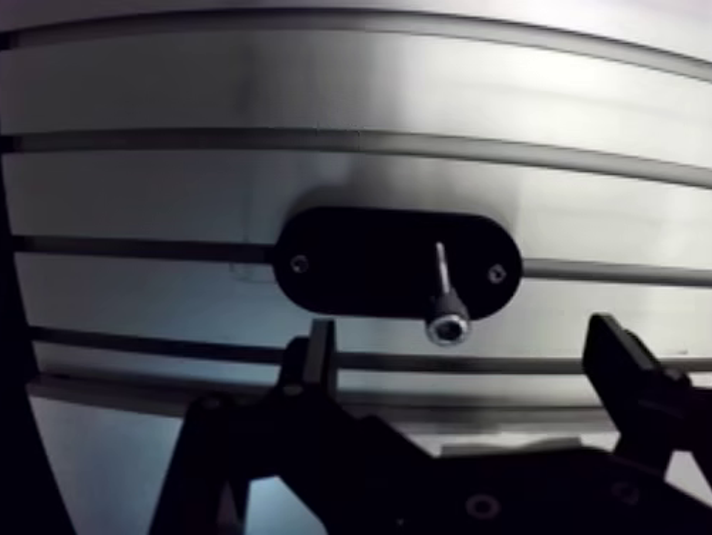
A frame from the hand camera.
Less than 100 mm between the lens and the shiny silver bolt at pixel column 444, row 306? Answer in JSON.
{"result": false}
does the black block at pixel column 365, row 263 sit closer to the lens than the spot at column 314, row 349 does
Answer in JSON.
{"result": false}
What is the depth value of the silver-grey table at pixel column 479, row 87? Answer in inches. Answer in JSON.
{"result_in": 8.2}
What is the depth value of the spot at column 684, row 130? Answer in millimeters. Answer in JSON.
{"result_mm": 208}
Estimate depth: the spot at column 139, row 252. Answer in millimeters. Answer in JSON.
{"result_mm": 239}
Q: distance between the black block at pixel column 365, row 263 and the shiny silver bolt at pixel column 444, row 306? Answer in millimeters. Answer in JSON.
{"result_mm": 45}
